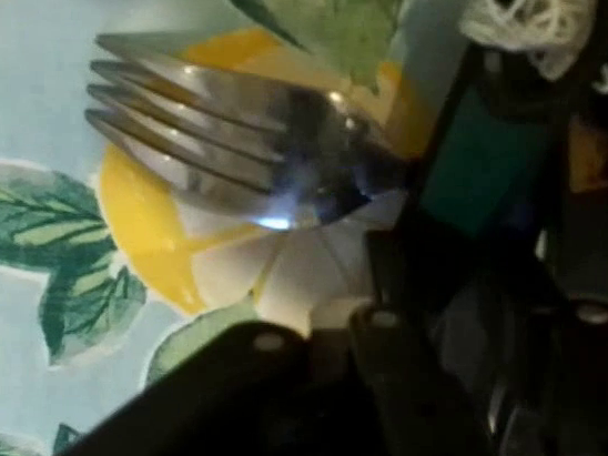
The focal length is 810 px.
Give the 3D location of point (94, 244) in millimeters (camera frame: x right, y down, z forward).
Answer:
(-47, 4, 182)

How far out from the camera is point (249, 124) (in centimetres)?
16.2

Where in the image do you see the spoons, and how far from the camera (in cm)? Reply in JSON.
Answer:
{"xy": [485, 160], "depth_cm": 14.9}

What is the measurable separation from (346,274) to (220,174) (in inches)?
1.55

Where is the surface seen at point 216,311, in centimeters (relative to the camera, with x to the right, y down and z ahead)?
(-2.0, 1.9, 19.2)

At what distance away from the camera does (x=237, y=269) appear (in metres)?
0.186

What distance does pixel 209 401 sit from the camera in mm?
107

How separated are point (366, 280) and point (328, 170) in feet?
0.111

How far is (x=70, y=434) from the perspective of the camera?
21.0 centimetres

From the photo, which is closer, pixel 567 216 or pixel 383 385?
pixel 383 385

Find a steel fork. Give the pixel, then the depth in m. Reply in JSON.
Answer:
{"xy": [239, 129], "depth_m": 0.162}

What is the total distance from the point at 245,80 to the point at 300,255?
0.148 ft

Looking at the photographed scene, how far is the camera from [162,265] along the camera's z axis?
185 millimetres

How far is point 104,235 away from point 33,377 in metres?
0.045

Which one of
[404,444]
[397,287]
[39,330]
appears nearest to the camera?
[404,444]

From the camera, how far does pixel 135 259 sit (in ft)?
0.605

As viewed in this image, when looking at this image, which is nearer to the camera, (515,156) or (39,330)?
(515,156)

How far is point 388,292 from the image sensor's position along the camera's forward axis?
0.139 m

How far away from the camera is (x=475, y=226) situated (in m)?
0.154
